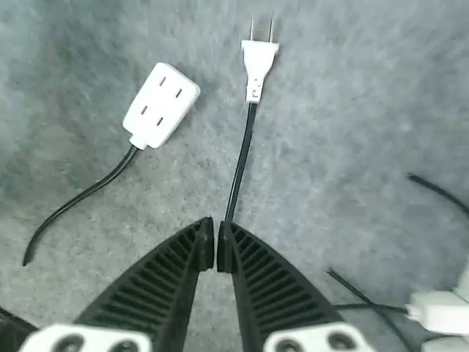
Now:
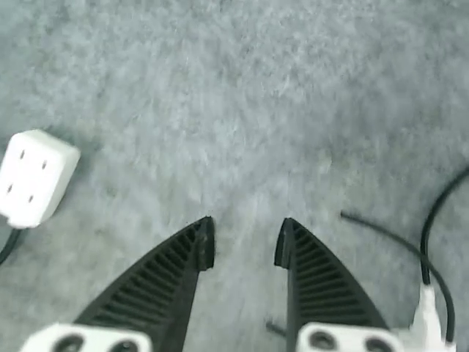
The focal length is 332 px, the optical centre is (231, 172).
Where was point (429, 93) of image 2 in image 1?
out of view
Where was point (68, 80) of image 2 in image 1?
[202, 27]
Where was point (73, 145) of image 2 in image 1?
[196, 83]
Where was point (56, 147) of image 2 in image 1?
[187, 80]
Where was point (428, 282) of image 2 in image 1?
out of view
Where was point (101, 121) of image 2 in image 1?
[222, 66]
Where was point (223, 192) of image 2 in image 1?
[313, 143]
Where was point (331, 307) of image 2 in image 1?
on the gripper
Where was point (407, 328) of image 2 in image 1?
[451, 292]
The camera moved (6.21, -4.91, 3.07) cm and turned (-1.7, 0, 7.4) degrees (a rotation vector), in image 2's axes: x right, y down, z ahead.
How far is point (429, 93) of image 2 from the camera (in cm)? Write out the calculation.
Match in image 1: out of view, so can't triangulate
Depth ≈ 20.6 cm
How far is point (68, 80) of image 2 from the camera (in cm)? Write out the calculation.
Match in image 1: (202, 27)
Lens distortion: small
Corrected for the turn = (202, 27) rotated by (1.7, 0, -7.4) degrees = (182, 20)
Shift in x = 182 - 68 = 114 px
Pixels from centre = 182 - 231 = -49 px
Depth = (focal length × move right - pixels from centre × move ahead) / shift = (332 × 6.21 - (-49) × 3.07) / 114 = (2061.72 - (-150.43)) / 114 = 2212.15 / 114 = 19.4 cm
